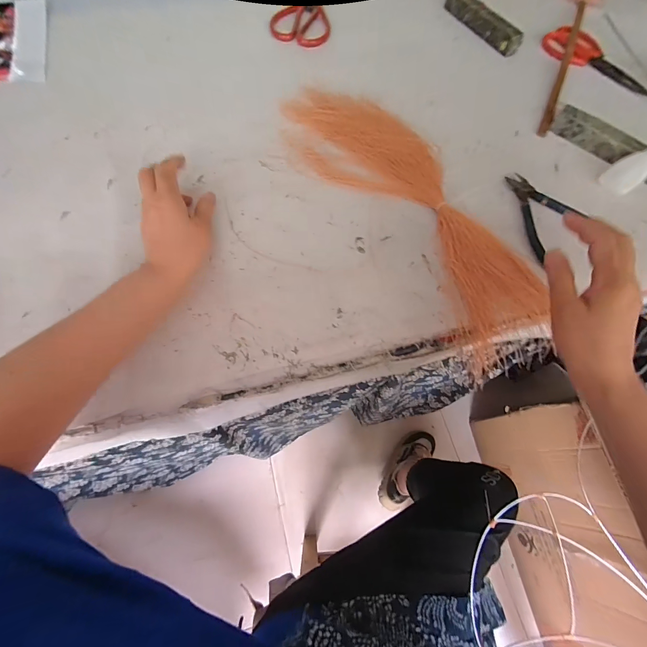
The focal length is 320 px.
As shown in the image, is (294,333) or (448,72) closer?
(294,333)

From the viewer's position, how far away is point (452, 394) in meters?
0.80

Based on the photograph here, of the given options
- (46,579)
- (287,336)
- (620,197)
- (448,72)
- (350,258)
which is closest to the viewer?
(46,579)

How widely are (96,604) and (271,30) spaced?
0.79 metres

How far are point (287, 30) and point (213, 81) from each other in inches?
6.60

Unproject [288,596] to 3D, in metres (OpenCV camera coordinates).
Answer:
(-0.053, 0.425, 0.488)

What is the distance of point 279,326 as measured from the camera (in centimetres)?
35.9

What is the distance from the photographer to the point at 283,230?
417 millimetres

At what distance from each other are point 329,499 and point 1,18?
127.9 cm

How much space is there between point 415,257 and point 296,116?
29.3cm

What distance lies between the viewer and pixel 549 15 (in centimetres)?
64.5

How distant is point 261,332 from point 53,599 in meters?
0.24

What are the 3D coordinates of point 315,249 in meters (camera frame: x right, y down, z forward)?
(-0.009, -0.091, 0.403)

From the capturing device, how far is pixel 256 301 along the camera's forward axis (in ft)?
1.22

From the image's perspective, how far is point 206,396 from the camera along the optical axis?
1.090 feet

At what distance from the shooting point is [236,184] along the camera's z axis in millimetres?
446

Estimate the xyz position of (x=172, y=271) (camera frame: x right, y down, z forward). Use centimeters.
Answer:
(-15.5, -5.3, 34.4)

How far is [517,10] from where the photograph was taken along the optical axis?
659 millimetres

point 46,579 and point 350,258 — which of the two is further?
point 350,258

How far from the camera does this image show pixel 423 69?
544 millimetres

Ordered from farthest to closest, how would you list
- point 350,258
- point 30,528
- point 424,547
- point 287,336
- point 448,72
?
point 424,547
point 448,72
point 350,258
point 287,336
point 30,528

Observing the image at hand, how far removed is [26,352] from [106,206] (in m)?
0.25

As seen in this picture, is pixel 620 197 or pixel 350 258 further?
pixel 620 197
